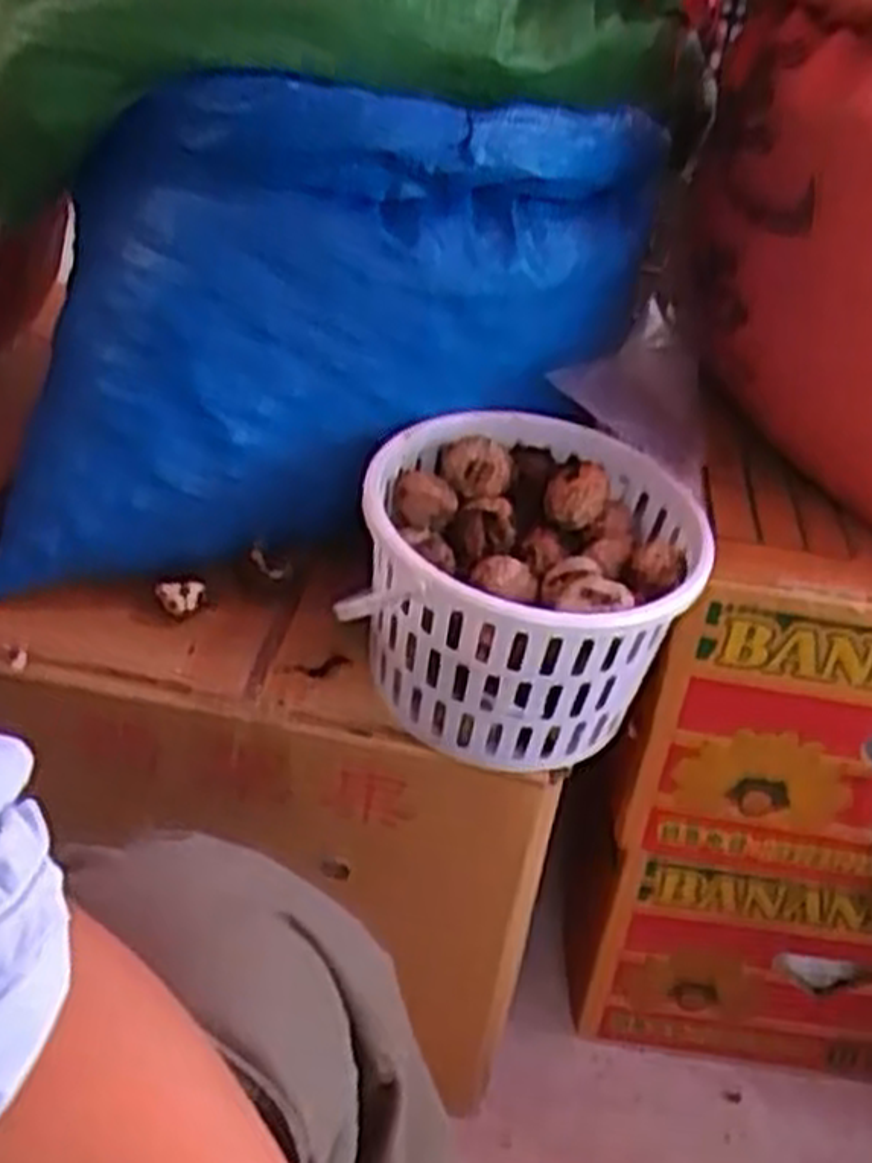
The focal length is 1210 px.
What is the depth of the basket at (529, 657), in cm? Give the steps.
Opposite edges: (337, 602), (694, 602)
Real size ≈ 19.1 cm
Size in the image = 694 - 337 = 357 px
Distance = focal length * real size / size in the image = 1210 * 19.1 / 357 = 64.7 cm
